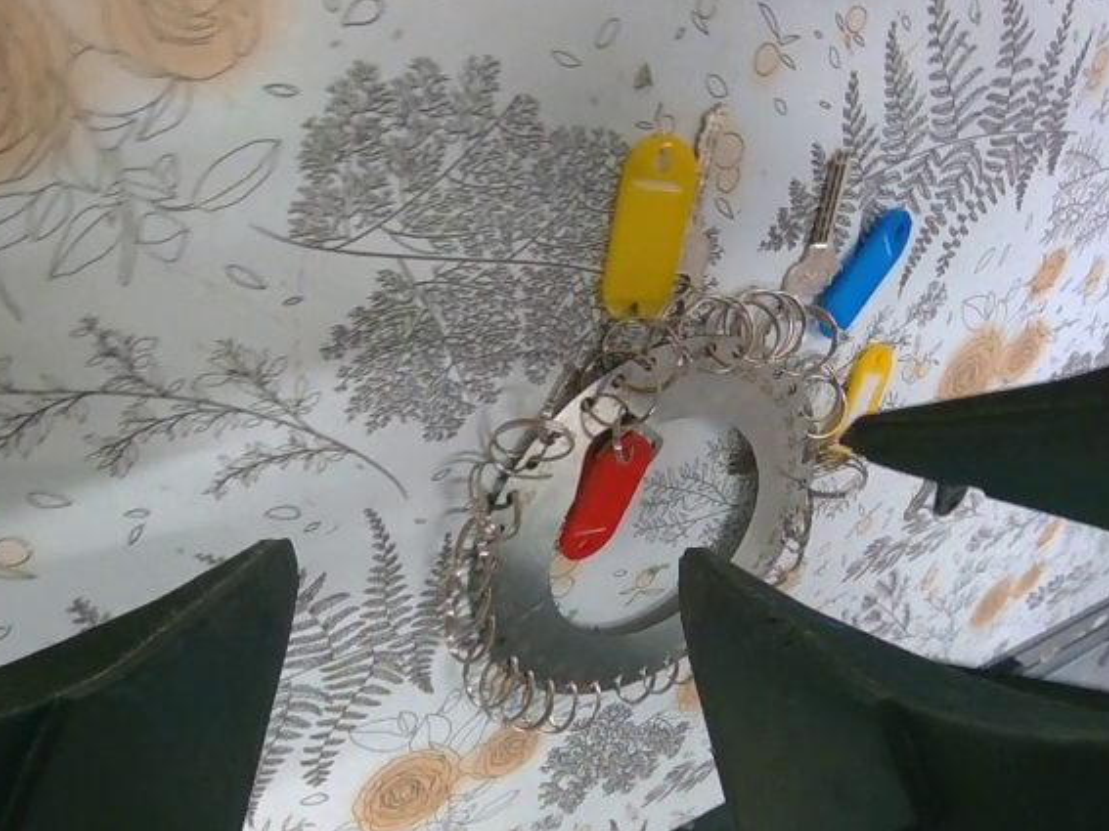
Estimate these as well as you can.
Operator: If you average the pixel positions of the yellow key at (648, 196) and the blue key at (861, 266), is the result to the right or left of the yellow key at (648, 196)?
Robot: Right
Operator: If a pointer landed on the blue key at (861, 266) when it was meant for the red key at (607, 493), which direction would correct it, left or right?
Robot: Left
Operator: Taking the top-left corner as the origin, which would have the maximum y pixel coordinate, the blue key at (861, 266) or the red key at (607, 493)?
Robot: The red key
